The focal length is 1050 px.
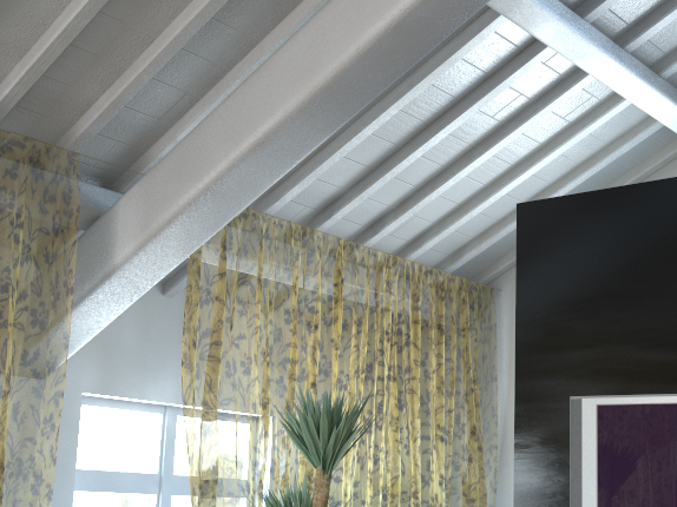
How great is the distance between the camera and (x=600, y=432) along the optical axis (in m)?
4.69

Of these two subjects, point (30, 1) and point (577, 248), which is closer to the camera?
point (30, 1)

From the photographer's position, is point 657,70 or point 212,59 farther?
point 657,70

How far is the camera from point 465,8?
13.0 feet

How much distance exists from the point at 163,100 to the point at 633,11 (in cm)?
237

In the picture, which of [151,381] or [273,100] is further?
[151,381]

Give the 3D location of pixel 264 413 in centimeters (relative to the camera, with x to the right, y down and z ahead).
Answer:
(-116, 252, 1636)

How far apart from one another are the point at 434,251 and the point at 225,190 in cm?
258

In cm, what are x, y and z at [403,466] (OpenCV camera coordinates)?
(83, 270, 1322)

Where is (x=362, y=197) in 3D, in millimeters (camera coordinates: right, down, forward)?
(132, -309, 5822)

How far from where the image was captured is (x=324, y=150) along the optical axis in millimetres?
5423

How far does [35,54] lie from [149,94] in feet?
2.03

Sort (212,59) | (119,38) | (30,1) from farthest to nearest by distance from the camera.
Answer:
(212,59)
(119,38)
(30,1)

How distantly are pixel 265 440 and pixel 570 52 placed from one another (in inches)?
455

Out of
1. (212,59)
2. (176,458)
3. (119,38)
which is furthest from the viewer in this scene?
(176,458)

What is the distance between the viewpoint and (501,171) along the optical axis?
6.18 m

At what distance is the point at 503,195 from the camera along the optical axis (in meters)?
6.29

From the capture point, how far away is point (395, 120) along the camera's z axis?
5423mm

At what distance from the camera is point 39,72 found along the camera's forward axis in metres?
4.24

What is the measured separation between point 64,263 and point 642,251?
6.44 m

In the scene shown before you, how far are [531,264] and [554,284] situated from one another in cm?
17

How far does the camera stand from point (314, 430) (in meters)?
4.00

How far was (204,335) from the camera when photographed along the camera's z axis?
37.4 feet
